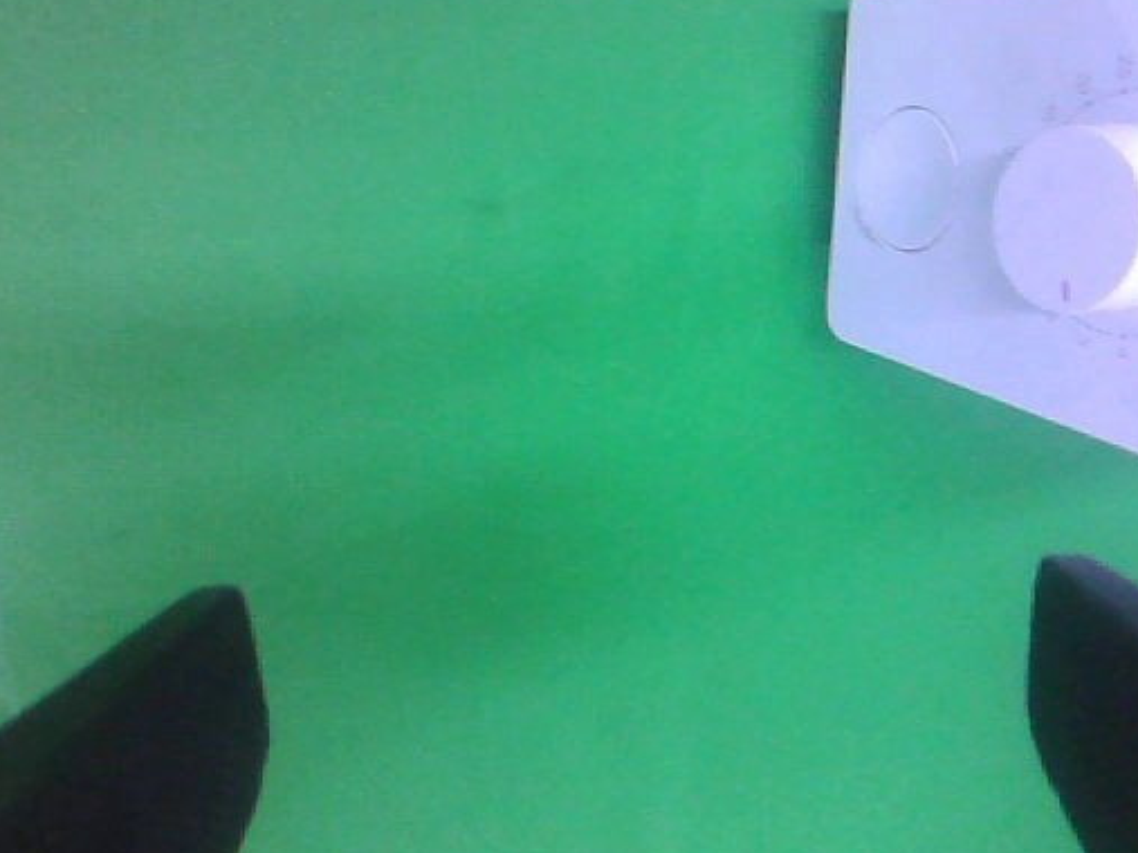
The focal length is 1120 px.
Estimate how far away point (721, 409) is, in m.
0.321
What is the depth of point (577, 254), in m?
0.287
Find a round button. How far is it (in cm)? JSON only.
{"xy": [905, 182], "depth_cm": 26.9}
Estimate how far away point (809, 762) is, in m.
0.380
